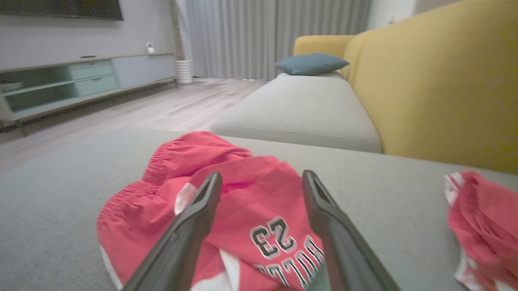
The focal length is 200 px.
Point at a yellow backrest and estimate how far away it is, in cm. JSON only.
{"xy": [434, 83], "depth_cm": 41.3}
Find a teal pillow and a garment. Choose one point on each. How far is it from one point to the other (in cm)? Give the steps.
Teal pillow: pixel (313, 64), depth ~ 153.2 cm
Garment: pixel (261, 254), depth ~ 16.7 cm
Difference in the image plane ~ 93.2 cm
Depth difference = 153.2 - 16.7 = 136.5 cm
Total distance = sqrt(difference in the image plane**2 + depth difference**2) = sqrt(93.2**2 + 136.5**2) = 165.3 cm
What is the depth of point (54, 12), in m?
1.673
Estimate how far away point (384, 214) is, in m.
0.236
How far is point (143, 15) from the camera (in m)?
2.659
